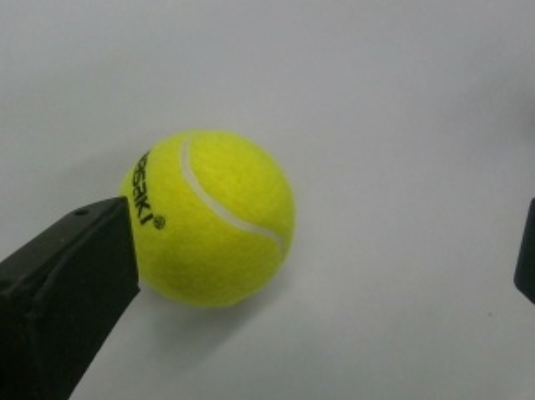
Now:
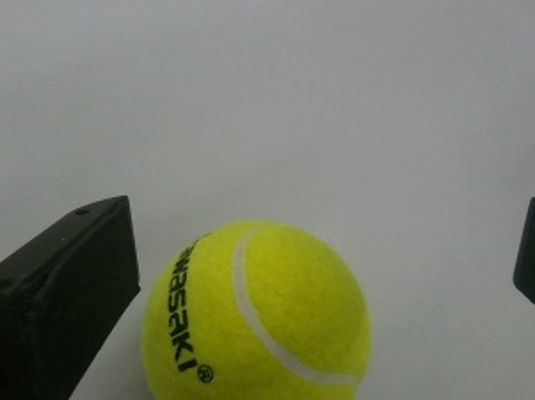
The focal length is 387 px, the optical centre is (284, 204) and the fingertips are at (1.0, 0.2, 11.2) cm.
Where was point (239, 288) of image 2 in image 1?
[184, 168]
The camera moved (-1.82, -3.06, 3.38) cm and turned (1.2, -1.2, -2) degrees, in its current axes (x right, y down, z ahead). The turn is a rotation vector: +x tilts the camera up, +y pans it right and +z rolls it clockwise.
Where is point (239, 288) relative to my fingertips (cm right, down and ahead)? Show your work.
Same point in image 1: (184, 168)
Lens distortion: small
Without the rotation = (184, 168) rotated by (-1.2, 1.2, 2) degrees = (194, 173)
Shift in y = 173 − 288 = -115 px
Pixels from centre = 173 − 204 = -31 px
Depth = (focal length × move down − pixels from centre × move ahead) / shift = (387 × (-3.06) − (-31) × 3.38) / (-115) = (-1184.22 − (-104.78)) / (-115) = -1079.44 / (-115) = 9.4 cm
Right of the camera = (x − centre x) × depth / focal length = (239 − 284) × 9.4 / 387 = -1.1 cm
Down from the camera = (y − centre y) × depth / focal length = (288 − 204) × 9.4 / 387 = 2.0 cm
From the fingertips = (right, down, depth) − fingertips = (-1.1, 2.0, 9.4) − (1.0, 0.2, 11.2) = (-2.1, 1.8, -1.8) cm
Is that point where the fingertips would close? maybe
